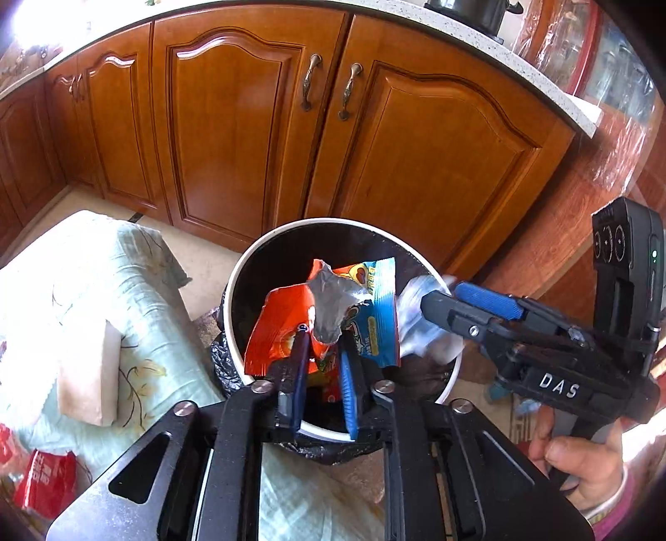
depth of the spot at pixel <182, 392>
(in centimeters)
14.8
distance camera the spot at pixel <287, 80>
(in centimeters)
36.5
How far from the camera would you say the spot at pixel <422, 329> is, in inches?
7.1
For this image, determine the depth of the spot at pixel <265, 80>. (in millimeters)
373
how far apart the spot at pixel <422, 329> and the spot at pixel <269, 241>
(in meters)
0.147
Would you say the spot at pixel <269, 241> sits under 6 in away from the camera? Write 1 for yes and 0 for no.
0
